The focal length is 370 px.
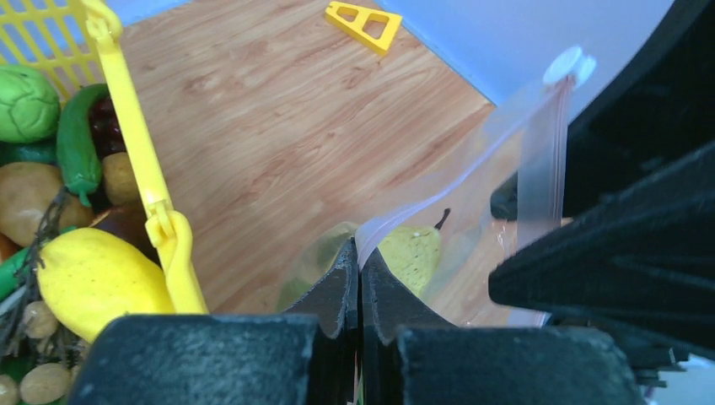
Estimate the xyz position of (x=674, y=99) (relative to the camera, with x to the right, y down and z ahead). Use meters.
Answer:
(0.096, -0.033, 0.112)

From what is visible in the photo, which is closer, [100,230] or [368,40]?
[100,230]

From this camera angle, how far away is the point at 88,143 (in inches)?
12.86

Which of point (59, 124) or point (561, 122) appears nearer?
point (561, 122)

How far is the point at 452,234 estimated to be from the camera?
0.499m

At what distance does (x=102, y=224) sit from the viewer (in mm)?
281

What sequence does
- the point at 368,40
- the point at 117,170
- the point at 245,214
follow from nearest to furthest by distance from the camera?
the point at 117,170 < the point at 245,214 < the point at 368,40

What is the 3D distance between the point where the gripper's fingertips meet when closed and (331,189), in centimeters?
35.0

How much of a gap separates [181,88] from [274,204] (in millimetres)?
227

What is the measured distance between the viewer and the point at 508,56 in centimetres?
62.3

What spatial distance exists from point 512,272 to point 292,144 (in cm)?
44.2

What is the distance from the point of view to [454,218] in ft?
1.671

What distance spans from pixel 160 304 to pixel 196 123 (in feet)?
1.081

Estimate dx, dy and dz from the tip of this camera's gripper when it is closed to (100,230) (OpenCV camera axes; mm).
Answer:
(-200, 1, 126)

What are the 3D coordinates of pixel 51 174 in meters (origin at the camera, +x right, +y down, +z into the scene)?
(-0.272, -0.028, 0.312)

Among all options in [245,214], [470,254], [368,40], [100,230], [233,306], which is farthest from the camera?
[368,40]

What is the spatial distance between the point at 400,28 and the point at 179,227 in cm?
59.4

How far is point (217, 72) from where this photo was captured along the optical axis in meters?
0.542

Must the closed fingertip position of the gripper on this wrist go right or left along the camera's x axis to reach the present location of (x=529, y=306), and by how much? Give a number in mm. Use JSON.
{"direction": "right", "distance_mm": 52}

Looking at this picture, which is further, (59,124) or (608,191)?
(59,124)

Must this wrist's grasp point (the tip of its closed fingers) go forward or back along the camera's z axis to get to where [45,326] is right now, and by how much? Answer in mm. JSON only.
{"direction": "forward", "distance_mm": 80}

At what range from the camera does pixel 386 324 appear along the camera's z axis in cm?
7.0

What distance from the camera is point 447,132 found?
573 mm

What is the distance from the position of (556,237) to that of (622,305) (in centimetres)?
2.5

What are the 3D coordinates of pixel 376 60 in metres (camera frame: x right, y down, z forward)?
(0.021, -0.245, 0.612)

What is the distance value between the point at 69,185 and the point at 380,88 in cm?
43.0

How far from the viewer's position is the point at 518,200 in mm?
146
